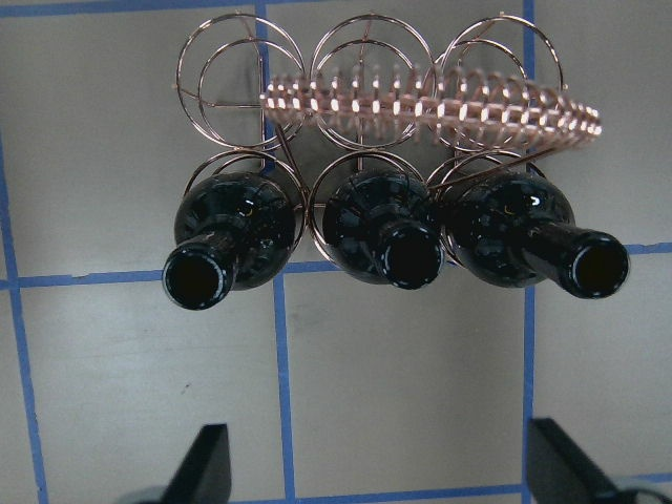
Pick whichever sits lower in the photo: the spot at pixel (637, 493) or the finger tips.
the spot at pixel (637, 493)
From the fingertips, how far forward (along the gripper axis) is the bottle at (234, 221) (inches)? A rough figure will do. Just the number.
4
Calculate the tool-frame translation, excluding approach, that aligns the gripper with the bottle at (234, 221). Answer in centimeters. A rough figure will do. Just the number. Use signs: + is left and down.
(7, -7)
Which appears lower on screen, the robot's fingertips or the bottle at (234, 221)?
the robot's fingertips
